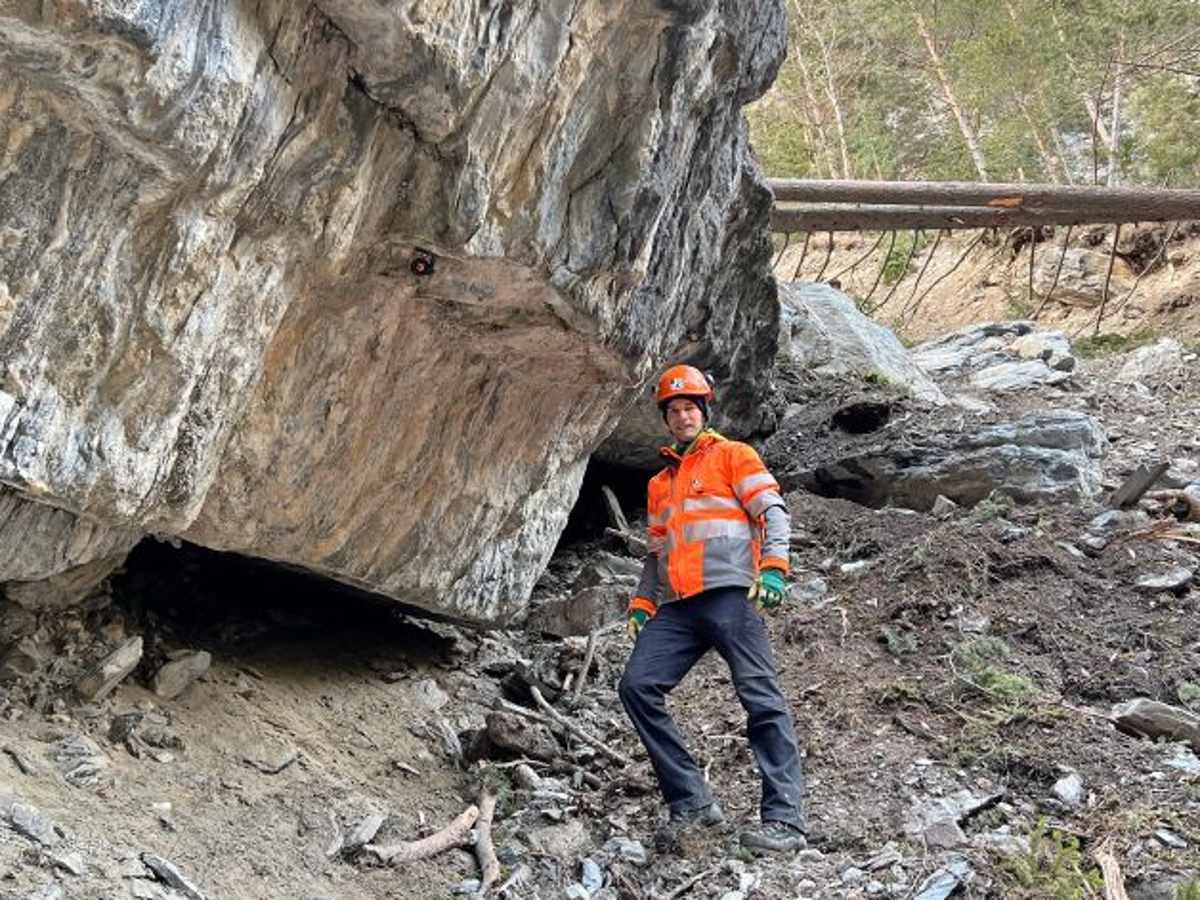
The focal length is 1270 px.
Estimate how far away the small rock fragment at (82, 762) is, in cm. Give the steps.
Endpoints: (48, 758), (110, 759)
Physical span ~ 25.1 cm
Span in the image = sqrt((110 - 48)**2 + (759 - 758)**2) = 62 px
Depth = focal length * physical span / span in the image = 1270 * 25.1 / 62 = 514.1 cm
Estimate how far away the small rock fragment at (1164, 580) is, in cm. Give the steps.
Endpoints: (1134, 589), (1194, 573)
Physical span ~ 36.6 cm
Span in the image = sqrt((1194 - 1134)**2 + (589 - 573)**2) = 62 px
Depth = focal length * physical span / span in the image = 1270 * 36.6 / 62 = 749.7 cm
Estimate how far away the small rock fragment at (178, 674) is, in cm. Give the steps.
Endpoints: (154, 695), (208, 652)
Physical span ~ 32.6 cm
Span in the image = sqrt((208 - 154)**2 + (695 - 652)**2) = 69 px
Depth = focal length * physical span / span in the image = 1270 * 32.6 / 69 = 600.0 cm
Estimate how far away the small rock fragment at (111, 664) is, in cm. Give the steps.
Endpoints: (81, 699), (144, 640)
Physical span ~ 37.9 cm
Span in the image = sqrt((144 - 81)**2 + (699 - 640)**2) = 86 px
Depth = focal length * physical span / span in the image = 1270 * 37.9 / 86 = 559.7 cm
